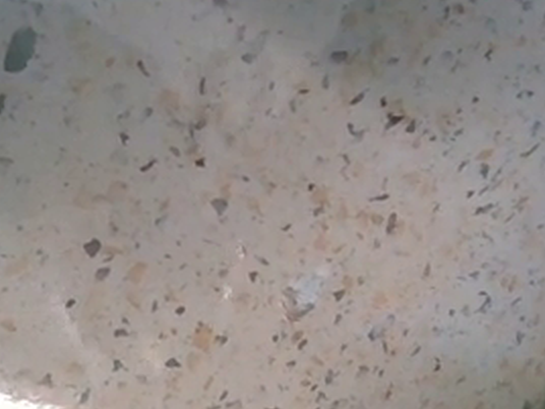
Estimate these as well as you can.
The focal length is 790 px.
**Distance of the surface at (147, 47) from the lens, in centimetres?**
9.9 centimetres

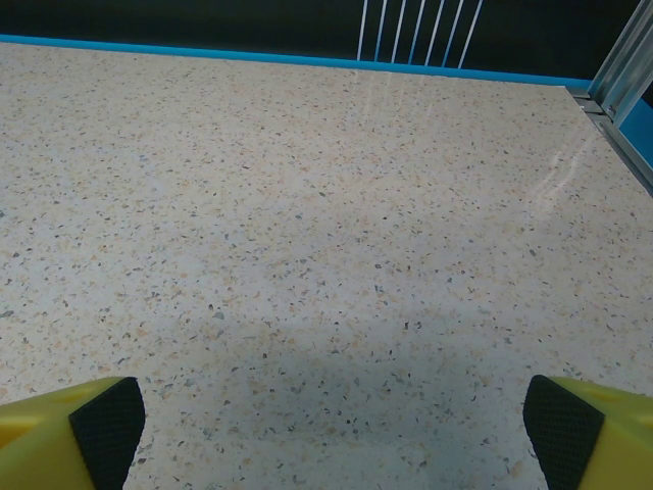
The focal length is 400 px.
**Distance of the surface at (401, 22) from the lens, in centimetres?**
38.8 centimetres

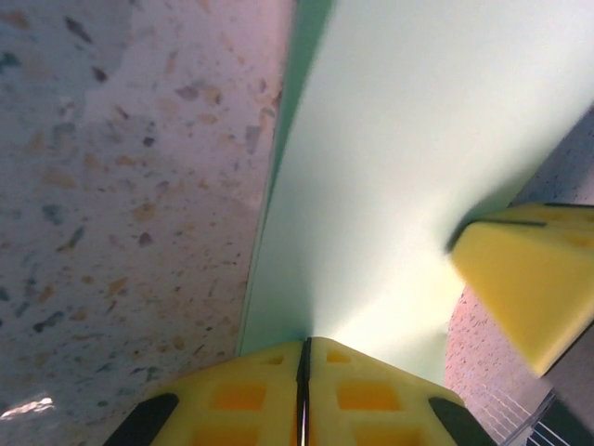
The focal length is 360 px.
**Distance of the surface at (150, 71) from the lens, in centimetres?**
4.5 centimetres

